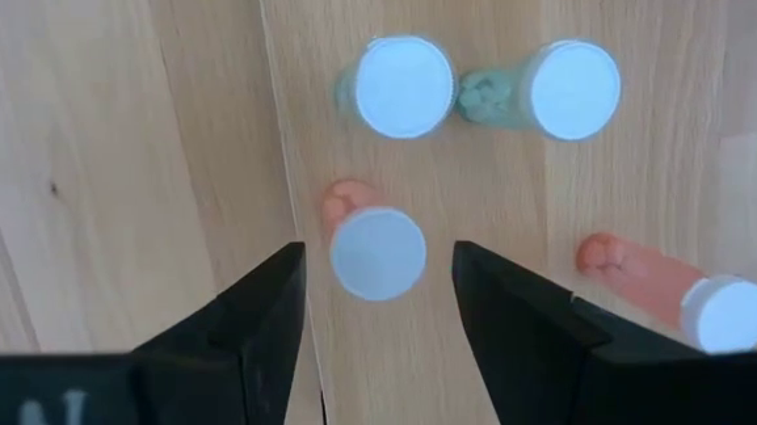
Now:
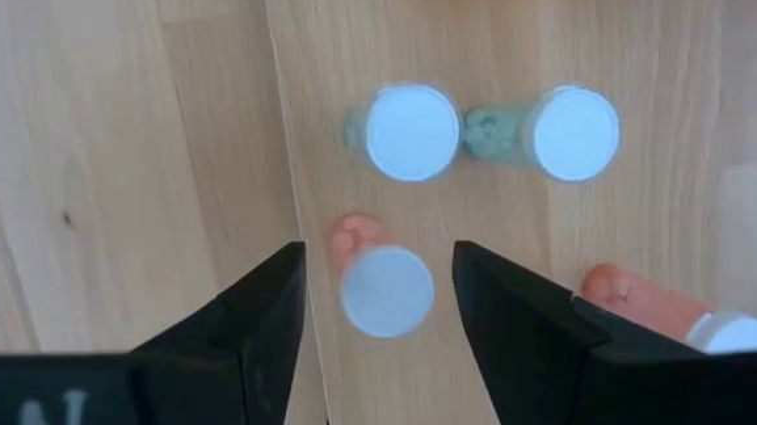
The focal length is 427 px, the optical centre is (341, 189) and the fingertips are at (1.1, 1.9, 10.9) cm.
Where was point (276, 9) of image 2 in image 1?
out of view
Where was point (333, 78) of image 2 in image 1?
[324, 36]
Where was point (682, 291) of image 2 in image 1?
[678, 256]
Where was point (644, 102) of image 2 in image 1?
[646, 64]
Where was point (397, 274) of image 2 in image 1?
[389, 236]
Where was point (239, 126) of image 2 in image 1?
[228, 93]
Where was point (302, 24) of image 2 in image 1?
out of view
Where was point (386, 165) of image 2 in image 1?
[377, 123]
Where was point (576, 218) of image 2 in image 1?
[573, 181]
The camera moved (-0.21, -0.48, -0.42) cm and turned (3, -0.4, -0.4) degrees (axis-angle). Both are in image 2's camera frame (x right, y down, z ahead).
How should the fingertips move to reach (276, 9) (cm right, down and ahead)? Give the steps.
Same point in image 1: out of view, so can't triangulate
Estimated depth ≈ 16.2 cm
Right of the camera = (x - centre x) × depth / focal length = (276 - 341) × 16.2 / 427 = -2.5 cm
Down from the camera = (y - centre y) × depth / focal length = (9 - 189) × 16.2 / 427 = -6.8 cm
Offset = (right, down, depth) - fingertips = (-2.5, -6.8, 16.2) - (1.1, 1.9, 10.9) = (-3.6, -8.7, 5.3) cm
Between the fingers? no
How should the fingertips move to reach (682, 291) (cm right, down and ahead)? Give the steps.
Same point in image 1: (678, 256)
Lens distortion: small
Without the rotation = (678, 256) rotated by (-3, 0.4, 0.4) degrees = (686, 282)
Parallax in y = 282 - 291 = -9 px, too small to triangulate
Estimated depth ≈ 20.2 cm
Right of the camera ≈ 16.4 cm
Down from the camera ≈ 4.9 cm
Offset = (right, down, depth) - fingertips = (16.4, 4.9, 20.2) - (1.1, 1.9, 10.9) = (15.3, 3.0, 9.3) cm
Between the fingers? no
